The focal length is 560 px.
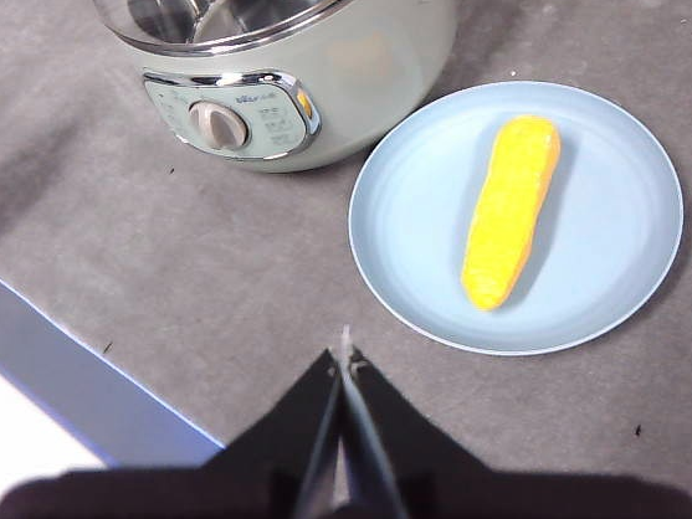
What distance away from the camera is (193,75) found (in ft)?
1.126

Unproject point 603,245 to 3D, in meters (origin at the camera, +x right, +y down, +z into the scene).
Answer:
(0.158, -0.009, 0.346)

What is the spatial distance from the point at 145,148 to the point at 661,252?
411mm

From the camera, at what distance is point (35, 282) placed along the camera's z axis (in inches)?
17.96

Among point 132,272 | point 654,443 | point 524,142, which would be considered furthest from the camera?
point 132,272

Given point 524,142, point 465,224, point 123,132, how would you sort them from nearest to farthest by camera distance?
point 524,142 < point 465,224 < point 123,132

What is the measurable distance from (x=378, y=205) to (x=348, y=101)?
75mm

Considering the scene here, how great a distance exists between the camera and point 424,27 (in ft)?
1.205

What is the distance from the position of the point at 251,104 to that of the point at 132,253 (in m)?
0.173

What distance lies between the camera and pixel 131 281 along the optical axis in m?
0.432

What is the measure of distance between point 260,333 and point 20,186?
0.300 m

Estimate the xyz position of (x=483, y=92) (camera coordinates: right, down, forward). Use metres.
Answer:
(0.099, -0.120, 0.401)

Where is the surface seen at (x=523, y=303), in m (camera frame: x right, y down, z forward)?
(0.108, 0.027, 0.341)

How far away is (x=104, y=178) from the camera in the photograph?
49.4 centimetres

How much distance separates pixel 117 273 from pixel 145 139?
0.444 ft

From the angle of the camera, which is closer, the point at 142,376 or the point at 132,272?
the point at 142,376

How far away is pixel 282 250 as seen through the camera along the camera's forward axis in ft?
1.344

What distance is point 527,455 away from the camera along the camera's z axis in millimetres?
306

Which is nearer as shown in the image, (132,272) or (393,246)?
(393,246)

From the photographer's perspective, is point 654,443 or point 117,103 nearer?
point 654,443

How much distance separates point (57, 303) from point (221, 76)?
0.233 metres

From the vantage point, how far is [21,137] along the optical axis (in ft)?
1.807

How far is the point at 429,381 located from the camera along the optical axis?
0.338 m
